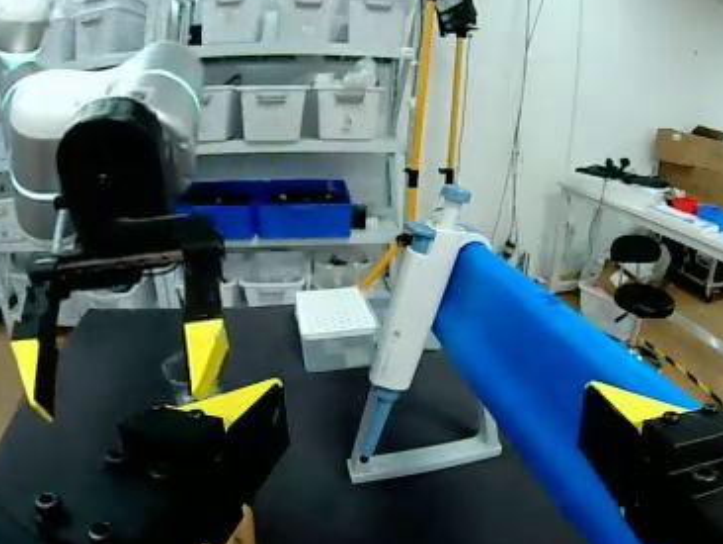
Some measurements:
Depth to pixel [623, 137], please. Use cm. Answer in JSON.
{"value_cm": 249.6}
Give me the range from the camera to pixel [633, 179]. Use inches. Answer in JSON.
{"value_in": 71.5}
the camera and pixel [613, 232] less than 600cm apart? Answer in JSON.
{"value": true}
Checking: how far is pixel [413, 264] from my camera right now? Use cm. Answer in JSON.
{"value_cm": 25.4}
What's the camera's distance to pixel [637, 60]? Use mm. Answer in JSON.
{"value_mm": 2274}
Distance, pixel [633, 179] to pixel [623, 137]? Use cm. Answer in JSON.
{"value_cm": 96.8}
